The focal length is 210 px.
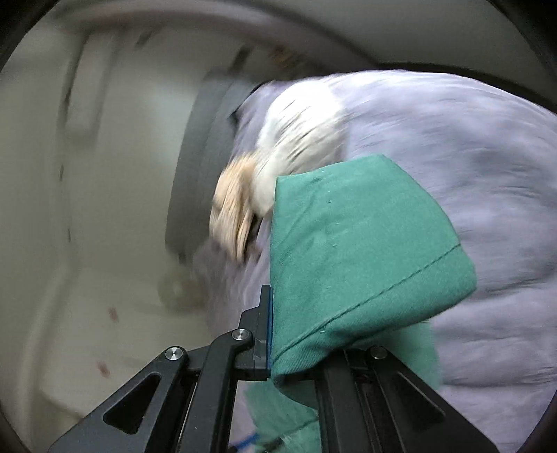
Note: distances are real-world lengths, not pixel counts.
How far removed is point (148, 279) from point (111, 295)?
57.0 centimetres

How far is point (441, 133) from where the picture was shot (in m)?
0.167

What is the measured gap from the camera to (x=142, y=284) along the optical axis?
2.285 metres

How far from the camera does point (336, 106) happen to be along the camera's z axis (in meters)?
0.368

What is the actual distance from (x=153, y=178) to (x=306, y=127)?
157.0 cm

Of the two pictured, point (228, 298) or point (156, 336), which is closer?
point (228, 298)

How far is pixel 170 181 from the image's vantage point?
155.6cm

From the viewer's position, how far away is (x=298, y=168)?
36.7cm

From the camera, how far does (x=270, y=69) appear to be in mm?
1267

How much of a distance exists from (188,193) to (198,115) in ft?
1.959

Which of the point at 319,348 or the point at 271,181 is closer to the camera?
the point at 319,348

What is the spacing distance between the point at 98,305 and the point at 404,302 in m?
2.872

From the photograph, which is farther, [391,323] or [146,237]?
[146,237]

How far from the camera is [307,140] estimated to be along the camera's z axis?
359 mm

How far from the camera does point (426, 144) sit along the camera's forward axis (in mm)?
189

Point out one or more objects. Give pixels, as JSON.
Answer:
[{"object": "wall", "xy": [87, 174]}, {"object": "green sleeve", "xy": [359, 251]}]

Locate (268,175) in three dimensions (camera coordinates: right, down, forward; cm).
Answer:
(-1.3, -13.3, 45.2)

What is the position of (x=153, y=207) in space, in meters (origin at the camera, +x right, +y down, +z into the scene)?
(-1.065, -0.263, 1.674)
